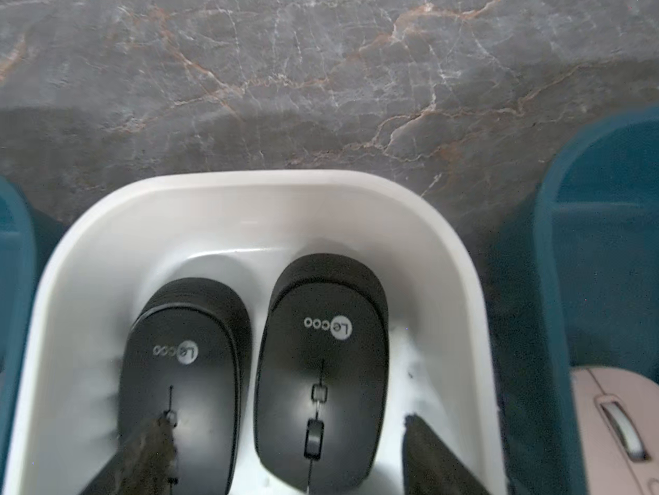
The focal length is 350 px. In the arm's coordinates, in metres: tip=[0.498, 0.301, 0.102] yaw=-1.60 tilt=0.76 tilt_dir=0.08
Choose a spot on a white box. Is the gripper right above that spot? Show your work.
White box: pixel (240, 182)
Where the gripper would land: (304, 398)
Gap right in the image ≈ -0.023 m
Gap up in the image ≈ 0.077 m
Image right, in the arm's axes = (cos(yaw), sin(yaw)) = (cos(-1.60), sin(-1.60)) = (-0.029, -1.000)
Image up, in the arm's axes = (-sin(yaw), cos(yaw)) = (1.000, -0.029)
Move = gap right × image right + gap up × image up = -0.023 × (-0.029, -1.000) + 0.077 × (1.000, -0.029) = (0.078, 0.021) m
Goal = tip + move = (0.498, 0.301) + (0.078, 0.021) = (0.576, 0.322) m
Length of the move = √(0.078² + 0.021²) = 0.081 m
Lined up (within 0.02 m)? 0.081 ≥ 0.02, so no
